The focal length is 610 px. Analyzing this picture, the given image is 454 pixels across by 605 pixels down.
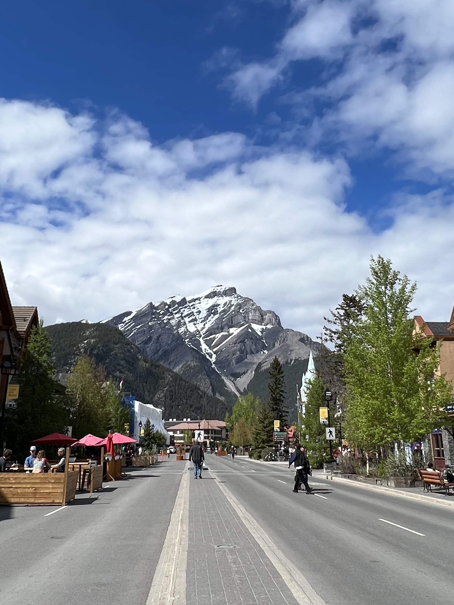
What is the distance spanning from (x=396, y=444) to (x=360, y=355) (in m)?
6.37

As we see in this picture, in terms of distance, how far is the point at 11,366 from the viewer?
30.9m

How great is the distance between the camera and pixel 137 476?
40969mm

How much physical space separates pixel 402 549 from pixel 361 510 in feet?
24.9

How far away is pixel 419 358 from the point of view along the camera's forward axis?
32367 mm

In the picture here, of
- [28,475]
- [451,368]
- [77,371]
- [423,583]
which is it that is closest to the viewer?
[423,583]

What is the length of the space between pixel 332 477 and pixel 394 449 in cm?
438

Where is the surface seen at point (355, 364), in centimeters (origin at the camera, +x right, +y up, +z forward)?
(677, -326, 3287)

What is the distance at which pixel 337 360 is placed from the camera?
5733 cm

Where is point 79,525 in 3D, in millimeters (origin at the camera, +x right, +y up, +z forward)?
(-3604, -5404, 14988)

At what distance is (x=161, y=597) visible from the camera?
759 centimetres

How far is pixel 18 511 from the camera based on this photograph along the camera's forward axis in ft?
58.6

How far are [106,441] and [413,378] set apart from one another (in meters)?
18.6

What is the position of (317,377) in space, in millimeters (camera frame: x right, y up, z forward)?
(8568, -7127, 59120)

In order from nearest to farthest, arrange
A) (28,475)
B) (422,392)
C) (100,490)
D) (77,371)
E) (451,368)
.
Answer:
(28,475), (100,490), (422,392), (451,368), (77,371)

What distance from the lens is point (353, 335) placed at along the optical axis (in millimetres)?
37118

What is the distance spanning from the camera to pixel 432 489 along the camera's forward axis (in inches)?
1104

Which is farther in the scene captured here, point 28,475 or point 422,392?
point 422,392

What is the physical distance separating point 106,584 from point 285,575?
2.51 m

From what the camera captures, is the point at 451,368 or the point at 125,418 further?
the point at 125,418

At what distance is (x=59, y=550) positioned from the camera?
1127 cm

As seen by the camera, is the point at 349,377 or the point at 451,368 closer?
the point at 349,377

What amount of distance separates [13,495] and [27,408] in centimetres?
1798
